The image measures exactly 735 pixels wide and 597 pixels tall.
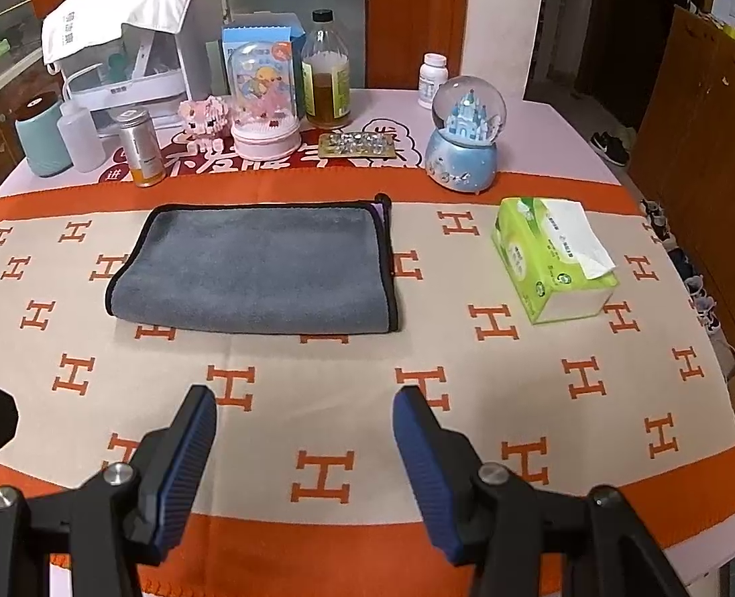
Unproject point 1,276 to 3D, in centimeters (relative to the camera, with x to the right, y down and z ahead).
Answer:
(-51.0, -2.7, 40.5)

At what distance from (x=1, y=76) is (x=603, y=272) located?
1.354m

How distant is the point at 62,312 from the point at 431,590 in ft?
1.560

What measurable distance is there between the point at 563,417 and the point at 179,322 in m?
0.385

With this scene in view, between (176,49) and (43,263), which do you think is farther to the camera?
(176,49)

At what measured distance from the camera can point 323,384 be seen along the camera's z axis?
0.361m

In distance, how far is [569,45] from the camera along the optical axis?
2.734 metres

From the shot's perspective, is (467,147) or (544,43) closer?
(467,147)

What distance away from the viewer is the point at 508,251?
0.442 metres

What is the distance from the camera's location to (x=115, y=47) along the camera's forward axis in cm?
51.4

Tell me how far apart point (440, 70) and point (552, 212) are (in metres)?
0.385

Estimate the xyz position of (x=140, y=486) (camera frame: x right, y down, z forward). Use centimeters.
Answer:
(-4.8, 4.2, 7.2)

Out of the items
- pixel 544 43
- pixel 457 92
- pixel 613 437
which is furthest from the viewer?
pixel 544 43

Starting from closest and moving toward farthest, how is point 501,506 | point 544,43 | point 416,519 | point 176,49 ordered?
point 501,506, point 416,519, point 176,49, point 544,43

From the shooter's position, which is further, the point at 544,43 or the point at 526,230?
the point at 544,43

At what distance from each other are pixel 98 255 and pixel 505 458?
1.686 ft

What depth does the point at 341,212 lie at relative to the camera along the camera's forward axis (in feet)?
1.594

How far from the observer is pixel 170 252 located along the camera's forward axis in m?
0.435

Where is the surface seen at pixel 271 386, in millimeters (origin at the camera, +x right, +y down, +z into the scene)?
(-85, 79, 356)

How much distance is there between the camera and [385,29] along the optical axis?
2.223ft

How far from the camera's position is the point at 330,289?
1.331ft

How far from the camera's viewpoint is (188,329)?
0.385 meters

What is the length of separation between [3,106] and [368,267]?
1.185 m
